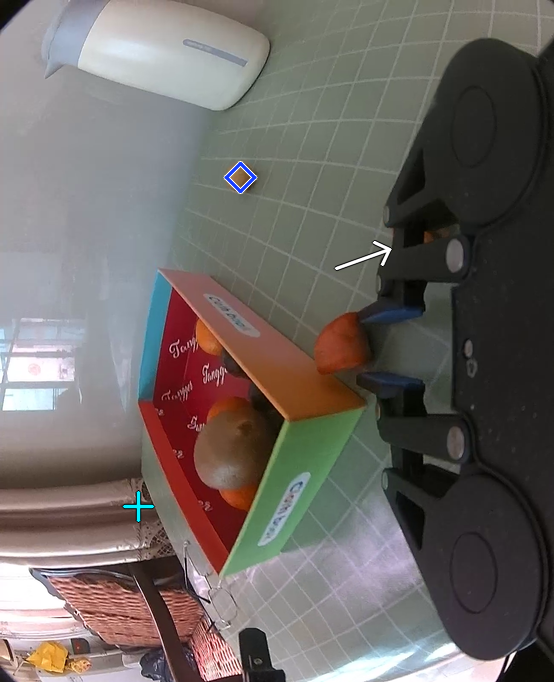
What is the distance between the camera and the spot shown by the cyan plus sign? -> 61.0 cm
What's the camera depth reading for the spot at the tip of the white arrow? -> 16.1 cm
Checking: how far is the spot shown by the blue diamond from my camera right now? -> 25.5 cm
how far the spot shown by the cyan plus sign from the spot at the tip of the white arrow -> 73.4 cm
